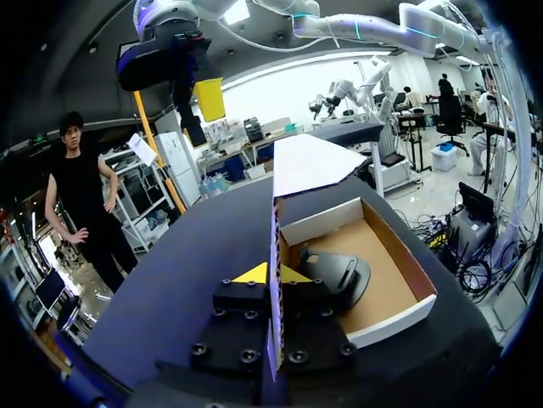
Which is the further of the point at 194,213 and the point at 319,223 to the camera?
the point at 194,213

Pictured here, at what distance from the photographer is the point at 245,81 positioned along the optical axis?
13.532ft

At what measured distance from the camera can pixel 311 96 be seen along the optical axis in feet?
13.748

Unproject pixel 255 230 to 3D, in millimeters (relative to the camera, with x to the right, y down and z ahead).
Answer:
(-36, 66, 373)

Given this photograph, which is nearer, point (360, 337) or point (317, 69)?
point (360, 337)

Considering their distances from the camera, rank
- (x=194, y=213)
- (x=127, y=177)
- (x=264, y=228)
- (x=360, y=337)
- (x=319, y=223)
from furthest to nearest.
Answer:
(x=127, y=177) → (x=194, y=213) → (x=264, y=228) → (x=319, y=223) → (x=360, y=337)

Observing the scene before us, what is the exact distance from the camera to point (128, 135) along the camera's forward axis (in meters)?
3.321

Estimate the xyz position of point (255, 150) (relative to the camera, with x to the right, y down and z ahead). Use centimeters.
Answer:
(-43.7, -125.6, 443.0)

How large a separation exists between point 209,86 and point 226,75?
4931 mm

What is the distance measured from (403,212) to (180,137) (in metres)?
4.997

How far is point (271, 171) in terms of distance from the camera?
424.1 centimetres

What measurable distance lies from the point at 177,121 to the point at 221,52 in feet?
7.180

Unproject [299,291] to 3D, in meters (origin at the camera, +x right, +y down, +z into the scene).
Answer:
(0.013, 0.045, 0.080)

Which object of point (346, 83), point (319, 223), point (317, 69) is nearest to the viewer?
point (319, 223)

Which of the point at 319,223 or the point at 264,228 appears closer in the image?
the point at 319,223

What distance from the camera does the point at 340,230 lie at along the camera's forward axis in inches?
10.51

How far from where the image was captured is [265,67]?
370.7 centimetres

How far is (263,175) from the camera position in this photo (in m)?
4.145

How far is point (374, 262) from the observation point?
0.615 feet

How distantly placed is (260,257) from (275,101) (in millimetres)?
4864

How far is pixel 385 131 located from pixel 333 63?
388.7 cm

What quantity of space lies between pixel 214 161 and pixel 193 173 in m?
0.662

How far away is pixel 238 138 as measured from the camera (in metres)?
4.687
